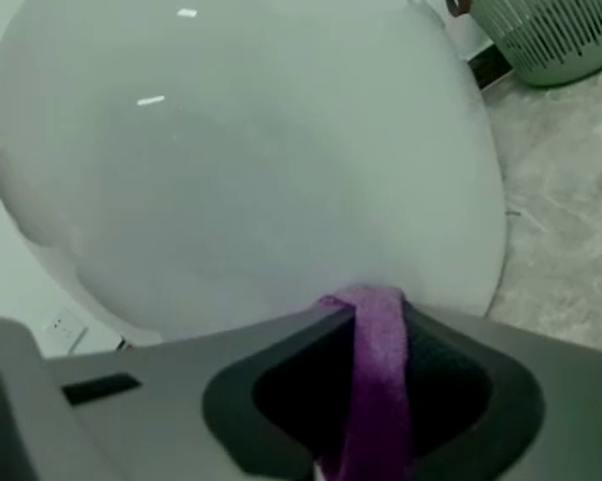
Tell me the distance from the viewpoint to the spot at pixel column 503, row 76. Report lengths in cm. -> 44.9
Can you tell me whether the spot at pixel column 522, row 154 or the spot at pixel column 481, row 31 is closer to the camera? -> spot at pixel column 522, row 154
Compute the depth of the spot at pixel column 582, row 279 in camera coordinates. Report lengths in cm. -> 15.0
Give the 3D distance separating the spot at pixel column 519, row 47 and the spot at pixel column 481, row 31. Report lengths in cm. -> 25.3
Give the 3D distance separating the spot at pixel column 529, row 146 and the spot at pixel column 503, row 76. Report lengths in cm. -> 38.1
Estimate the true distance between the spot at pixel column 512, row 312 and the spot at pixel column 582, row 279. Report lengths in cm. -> 7.6
